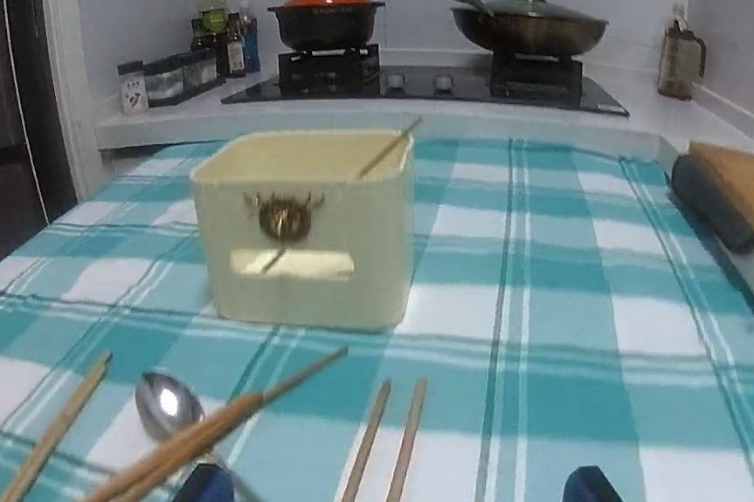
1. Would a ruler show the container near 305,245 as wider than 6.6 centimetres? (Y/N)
Y.
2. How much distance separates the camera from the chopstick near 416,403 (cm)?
34.5
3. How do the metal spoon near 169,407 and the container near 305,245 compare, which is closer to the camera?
metal spoon
